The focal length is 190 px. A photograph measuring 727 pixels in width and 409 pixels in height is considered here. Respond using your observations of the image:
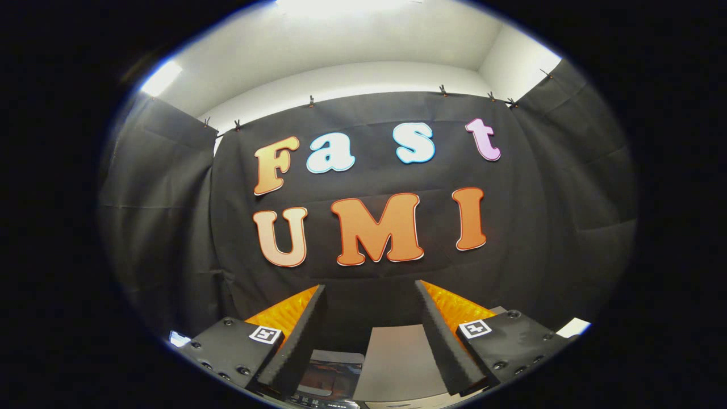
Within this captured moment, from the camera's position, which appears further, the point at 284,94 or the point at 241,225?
the point at 284,94

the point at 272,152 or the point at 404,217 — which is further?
the point at 272,152

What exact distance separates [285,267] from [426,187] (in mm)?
724

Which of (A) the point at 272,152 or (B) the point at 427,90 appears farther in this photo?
(B) the point at 427,90

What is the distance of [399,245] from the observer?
703mm

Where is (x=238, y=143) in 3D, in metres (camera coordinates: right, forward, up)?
(-0.827, 0.900, 0.501)

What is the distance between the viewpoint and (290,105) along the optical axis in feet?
3.852

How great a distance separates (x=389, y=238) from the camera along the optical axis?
71.5cm

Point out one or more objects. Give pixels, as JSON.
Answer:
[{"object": "washing machine", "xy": [397, 363]}, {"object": "small square black-and-white marker", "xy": [266, 334]}]

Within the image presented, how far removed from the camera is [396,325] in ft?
2.079

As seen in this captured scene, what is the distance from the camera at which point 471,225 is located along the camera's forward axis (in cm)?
69.4

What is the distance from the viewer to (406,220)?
0.720 meters

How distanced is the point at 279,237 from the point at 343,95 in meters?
1.081

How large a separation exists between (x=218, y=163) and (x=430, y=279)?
1.389 meters

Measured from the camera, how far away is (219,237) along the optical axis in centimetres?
76.3

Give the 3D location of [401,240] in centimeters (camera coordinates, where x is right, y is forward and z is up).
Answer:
(13.1, 70.7, -12.7)

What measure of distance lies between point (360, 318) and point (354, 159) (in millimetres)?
792

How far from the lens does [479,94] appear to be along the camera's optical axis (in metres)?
1.071
